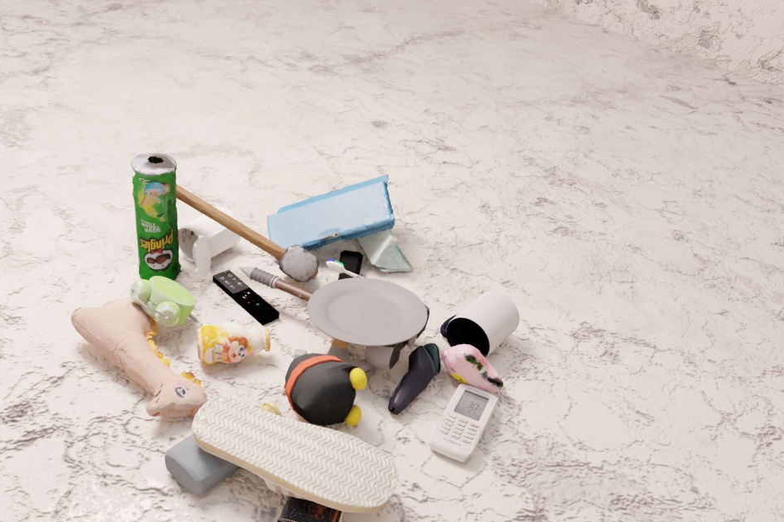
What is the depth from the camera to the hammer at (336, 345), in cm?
124.0
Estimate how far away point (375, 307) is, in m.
1.125
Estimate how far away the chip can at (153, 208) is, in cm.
124.4
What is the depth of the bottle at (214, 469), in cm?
98.8
